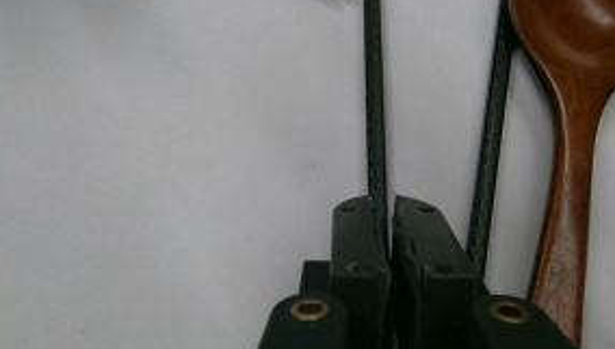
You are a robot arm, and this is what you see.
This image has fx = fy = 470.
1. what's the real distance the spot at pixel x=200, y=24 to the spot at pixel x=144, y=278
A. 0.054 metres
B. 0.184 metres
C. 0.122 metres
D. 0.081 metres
D.
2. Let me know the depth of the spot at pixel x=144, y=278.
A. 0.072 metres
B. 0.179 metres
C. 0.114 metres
C.
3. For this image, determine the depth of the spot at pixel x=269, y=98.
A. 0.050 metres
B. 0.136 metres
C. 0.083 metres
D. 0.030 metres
B.
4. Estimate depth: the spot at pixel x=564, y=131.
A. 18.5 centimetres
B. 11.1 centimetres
B.
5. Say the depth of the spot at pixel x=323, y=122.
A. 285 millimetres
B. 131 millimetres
B.
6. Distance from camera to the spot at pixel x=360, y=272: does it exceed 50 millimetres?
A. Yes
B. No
A.
